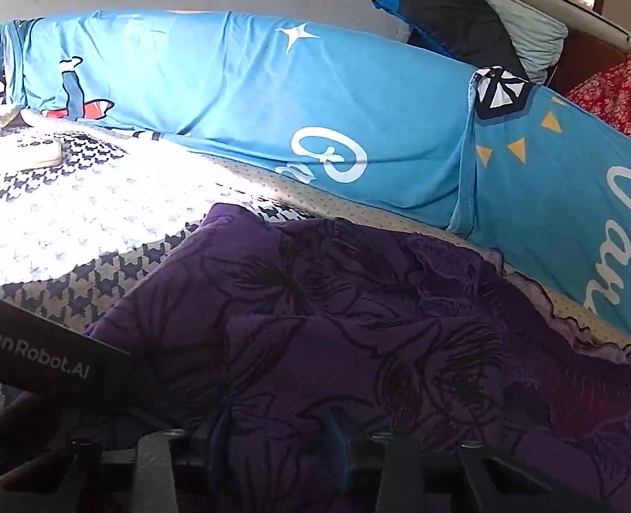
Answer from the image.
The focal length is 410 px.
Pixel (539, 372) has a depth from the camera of 217 millimetres.
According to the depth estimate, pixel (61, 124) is 439 millimetres from the camera.
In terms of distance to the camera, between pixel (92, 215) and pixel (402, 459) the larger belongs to pixel (92, 215).
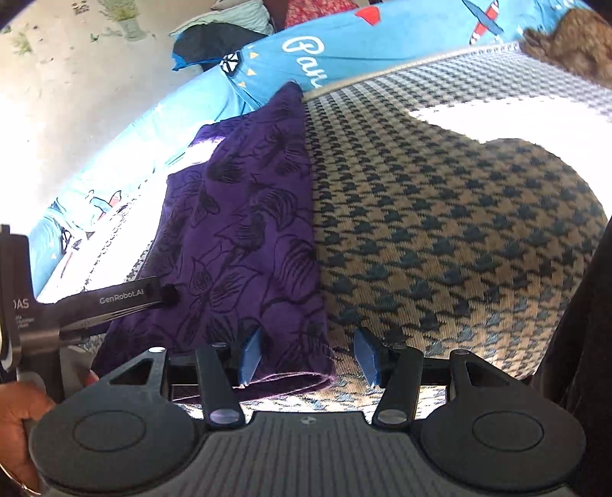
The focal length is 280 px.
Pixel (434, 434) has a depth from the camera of 47 millimetres.
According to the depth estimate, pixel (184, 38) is 962 millimetres from the camera.
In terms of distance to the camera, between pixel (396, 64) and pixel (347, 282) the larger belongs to pixel (396, 64).
